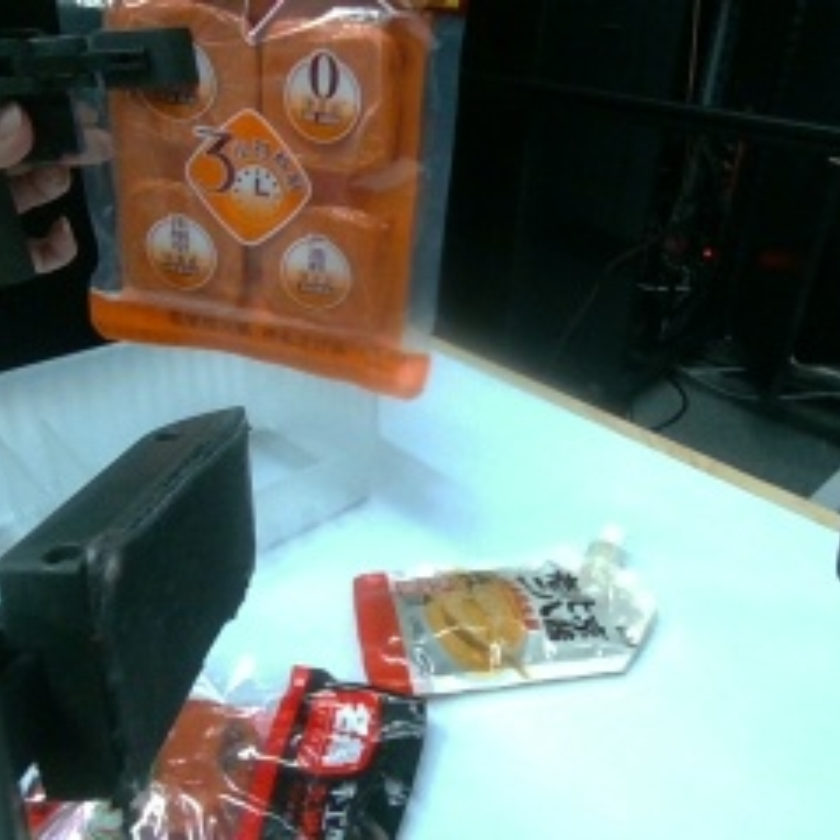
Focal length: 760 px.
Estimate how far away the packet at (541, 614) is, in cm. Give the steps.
Physical span ≈ 16.1 cm
Endpoints: (363, 645), (649, 596)
Apparent span = sqrt((649 - 363)^2 + (645 - 596)^2) = 290 px
Depth = focal length * physical span / apparent span = 760 * 16.1 / 290 = 42.2 cm
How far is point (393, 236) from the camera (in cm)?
35.7
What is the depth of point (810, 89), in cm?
160.8
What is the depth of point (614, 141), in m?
1.571
